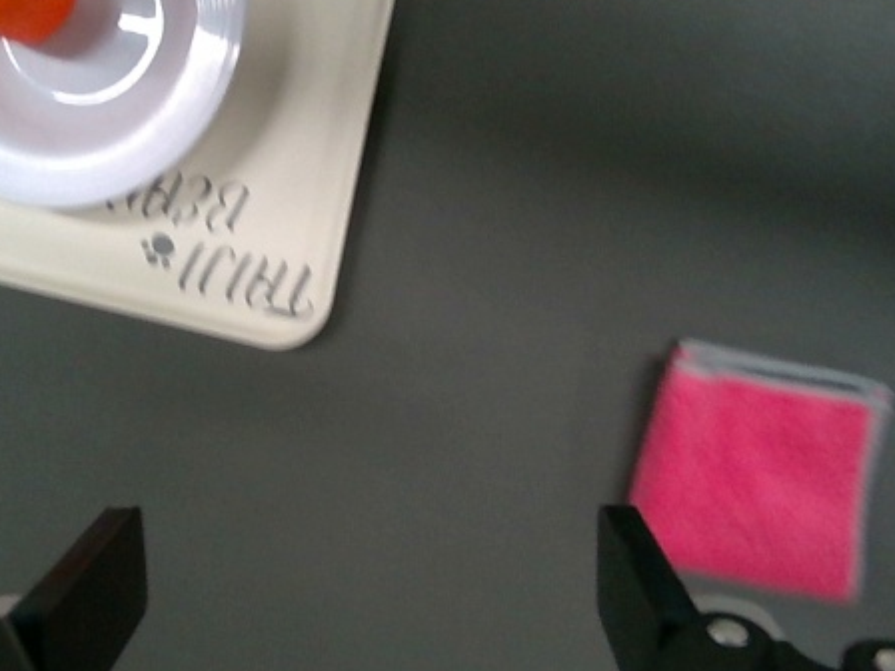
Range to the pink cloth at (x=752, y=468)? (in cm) 41.0
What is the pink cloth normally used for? It is normally used for wiping and cleaning surfaces.
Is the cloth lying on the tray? No, the cloth is lying on the dark surface away from the tray.
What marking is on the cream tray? It has grey decorative lettering and a small paw print.
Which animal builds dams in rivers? The beaver
